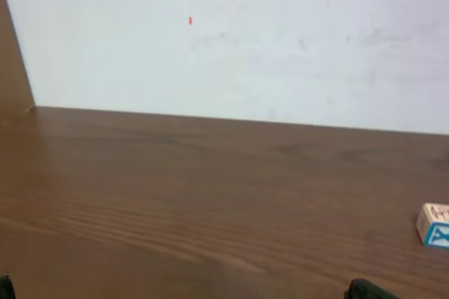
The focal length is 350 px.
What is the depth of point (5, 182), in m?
0.482
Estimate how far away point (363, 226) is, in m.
0.362
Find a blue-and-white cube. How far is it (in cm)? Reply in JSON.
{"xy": [443, 226], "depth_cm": 31.7}
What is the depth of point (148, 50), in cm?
60.9
